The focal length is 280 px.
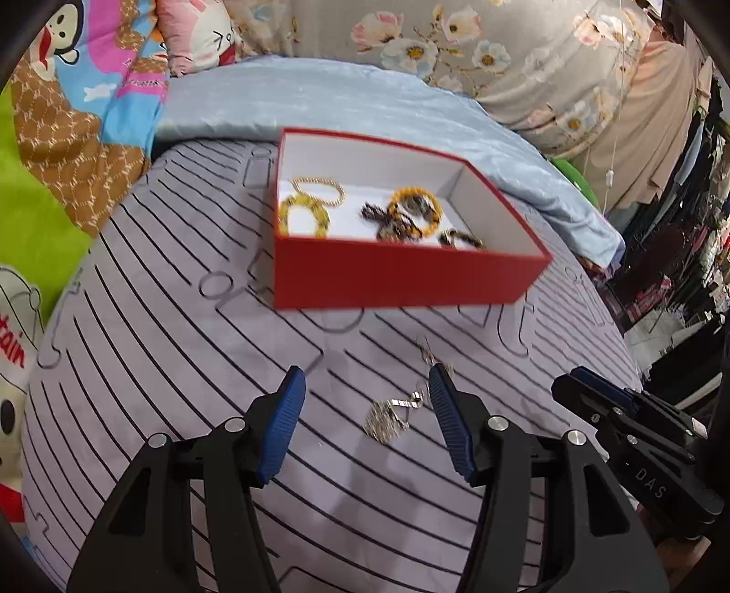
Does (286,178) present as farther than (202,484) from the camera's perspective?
Yes

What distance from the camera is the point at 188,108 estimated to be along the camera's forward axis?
30.8 cm

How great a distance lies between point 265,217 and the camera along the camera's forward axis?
0.791 feet

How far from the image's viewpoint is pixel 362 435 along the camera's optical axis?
0.150 meters

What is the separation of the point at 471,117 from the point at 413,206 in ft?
2.668

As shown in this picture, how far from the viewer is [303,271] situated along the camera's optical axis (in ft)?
0.521

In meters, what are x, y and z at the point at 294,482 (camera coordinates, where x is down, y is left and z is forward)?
(0.099, 0.037, 0.122)

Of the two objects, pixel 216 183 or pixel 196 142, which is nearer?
pixel 216 183

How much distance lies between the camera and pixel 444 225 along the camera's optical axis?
0.309 metres

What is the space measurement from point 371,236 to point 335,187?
0.288 feet

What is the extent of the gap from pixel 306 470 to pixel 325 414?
0.036 metres

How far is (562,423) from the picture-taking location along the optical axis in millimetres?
182

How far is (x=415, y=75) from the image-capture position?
0.883 m

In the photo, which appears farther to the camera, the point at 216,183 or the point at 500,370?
the point at 216,183

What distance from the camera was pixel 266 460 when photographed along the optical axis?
66 millimetres

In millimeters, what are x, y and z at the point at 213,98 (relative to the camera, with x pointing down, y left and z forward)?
(-351, 270, 351)

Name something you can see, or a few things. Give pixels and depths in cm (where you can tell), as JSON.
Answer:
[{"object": "tangled silver chain necklace", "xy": [390, 413]}, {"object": "dark brown bead bracelet", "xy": [461, 240]}, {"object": "orange bead bracelet", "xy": [415, 212]}, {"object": "thin gold bead bracelet", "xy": [320, 192]}, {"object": "chunky yellow bead bracelet", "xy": [304, 219]}, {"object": "pale blue quilt", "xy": [320, 101], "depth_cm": 43.2}]

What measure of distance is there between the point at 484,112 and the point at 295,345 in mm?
1265
